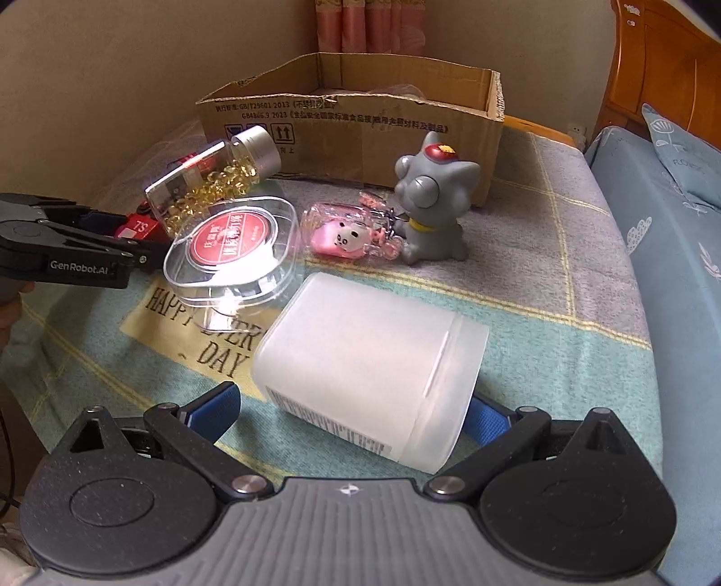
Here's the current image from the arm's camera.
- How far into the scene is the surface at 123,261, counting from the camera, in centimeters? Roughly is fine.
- 15 centimeters, roughly.
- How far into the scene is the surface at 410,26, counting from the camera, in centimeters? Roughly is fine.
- 73 centimeters, roughly.
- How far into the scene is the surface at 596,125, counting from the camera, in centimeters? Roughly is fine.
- 85 centimeters, roughly.
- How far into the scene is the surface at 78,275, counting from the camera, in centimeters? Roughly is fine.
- 13 centimeters, roughly.
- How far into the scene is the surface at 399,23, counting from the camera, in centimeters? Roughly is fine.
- 68 centimeters, roughly.
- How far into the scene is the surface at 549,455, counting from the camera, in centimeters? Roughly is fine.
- 8 centimeters, roughly.
